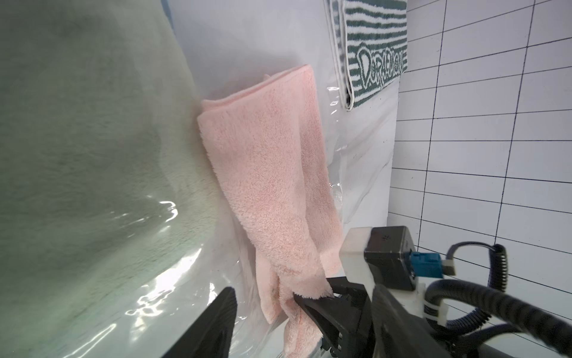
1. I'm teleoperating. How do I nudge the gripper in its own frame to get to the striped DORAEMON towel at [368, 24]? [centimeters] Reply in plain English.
The fingertips will meet the striped DORAEMON towel at [368, 24] after a gripper-frame move of 13.2cm right, 15.7cm up and 37.0cm forward.
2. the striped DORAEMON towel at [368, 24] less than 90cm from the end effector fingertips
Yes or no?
Yes
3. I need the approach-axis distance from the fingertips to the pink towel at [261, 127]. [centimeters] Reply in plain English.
Depth-wise, along the approach, the pink towel at [261, 127] lies in front of the fingers by 9.8cm.
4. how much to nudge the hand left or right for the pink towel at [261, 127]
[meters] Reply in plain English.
To line the gripper up with the pink towel at [261, 127], it needs to move 0.026m left.
